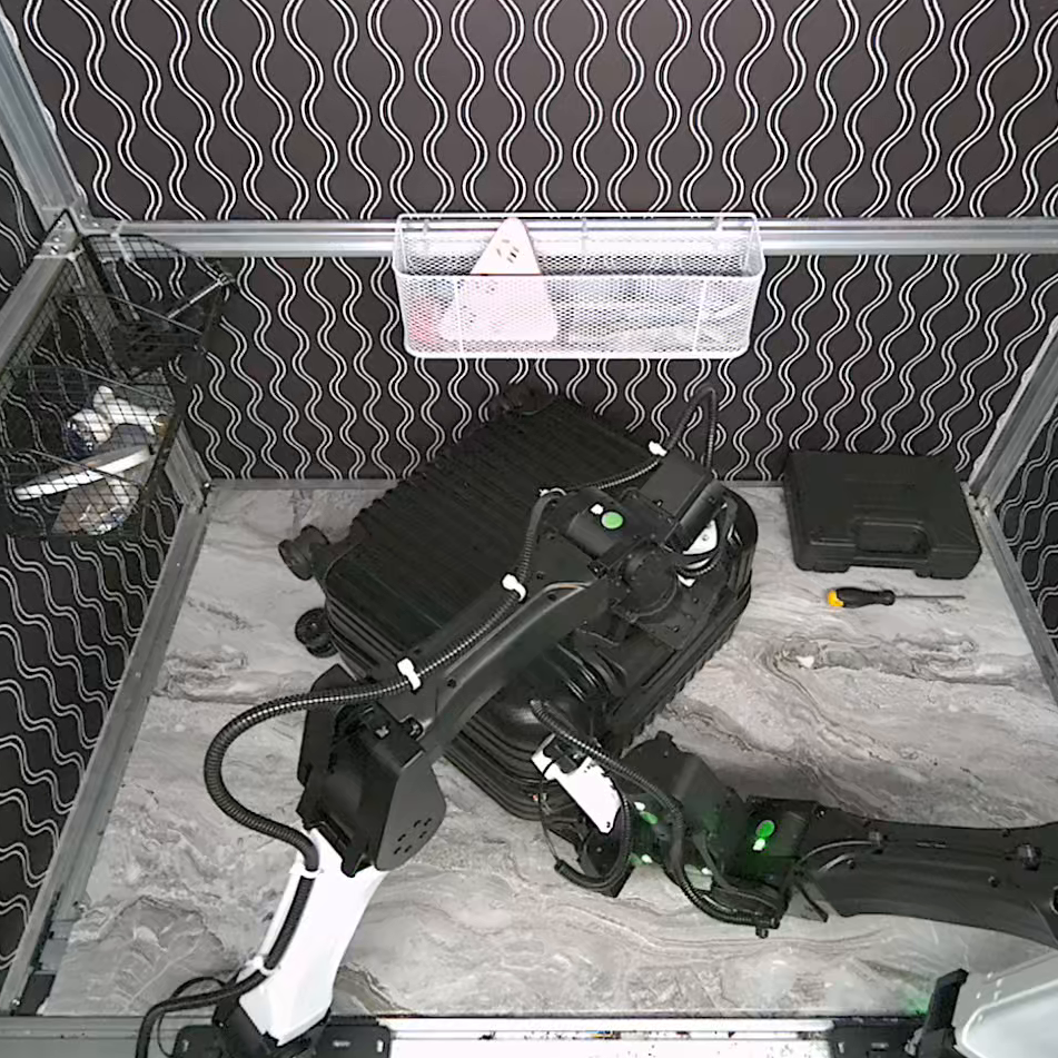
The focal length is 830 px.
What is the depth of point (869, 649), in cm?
105.1
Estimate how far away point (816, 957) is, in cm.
82.5
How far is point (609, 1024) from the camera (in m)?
0.790
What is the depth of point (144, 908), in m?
0.849
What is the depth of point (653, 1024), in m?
0.785
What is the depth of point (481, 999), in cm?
79.6
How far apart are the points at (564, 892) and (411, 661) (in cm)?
44.5
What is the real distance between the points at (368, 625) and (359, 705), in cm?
27.9
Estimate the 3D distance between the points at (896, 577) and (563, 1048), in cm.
70.3
